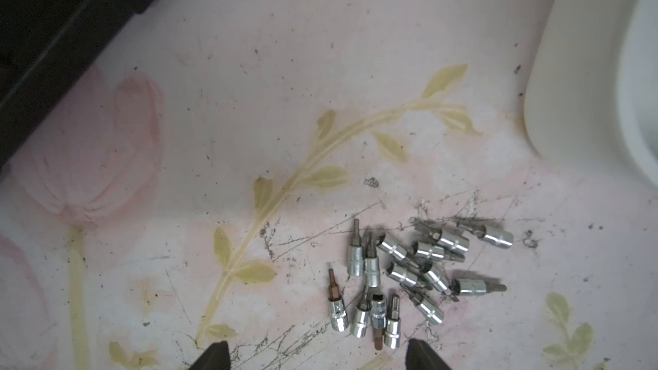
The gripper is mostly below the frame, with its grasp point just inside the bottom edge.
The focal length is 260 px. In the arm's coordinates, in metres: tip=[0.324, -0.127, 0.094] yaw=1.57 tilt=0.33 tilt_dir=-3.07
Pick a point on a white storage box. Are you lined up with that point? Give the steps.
White storage box: pixel (573, 89)
Where the gripper would land: (321, 274)
Gap right in the image ≈ 0.113 m
Gap up in the image ≈ 0.097 m
Image right, in the arm's axes = (cos(yaw), sin(yaw)) = (cos(1.57), sin(1.57)) = (0.001, 1.000)
Image up, in the arm's axes = (-sin(yaw), cos(yaw)) = (-1.000, 0.001)
Move = gap right × image right + gap up × image up = 0.113 × (0.001, 1.000) + 0.097 × (-1.000, 0.001) = (-0.097, 0.113) m
Goal = tip + move = (0.324, -0.127) + (-0.097, 0.113) = (0.227, -0.014) m
Distance to move = √((-0.097)² + 0.113²) = 0.149 m
Lined up (within 0.02 m)? 0.149 ≥ 0.02, so no
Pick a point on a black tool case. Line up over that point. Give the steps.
Black tool case: pixel (17, 68)
Where the gripper would land: (321, 274)
Gap right in the image ≈ -0.142 m
Gap up in the image ≈ 0.110 m
Image right, in the arm's axes = (cos(yaw), sin(yaw)) = (cos(1.57), sin(1.57)) = (0.001, 1.000)
Image up, in the arm's axes = (-sin(yaw), cos(yaw)) = (-1.000, 0.001)
Move = gap right × image right + gap up × image up = -0.142 × (0.001, 1.000) + 0.110 × (-1.000, 0.001) = (-0.110, -0.142) m
Goal = tip + move = (0.324, -0.127) + (-0.110, -0.142) = (0.214, -0.269) m
Distance to move = √((-0.110)² + (-0.142)²) = 0.180 m
Lined up before moving (within 0.02 m)? 0.180 ≥ 0.02, so no
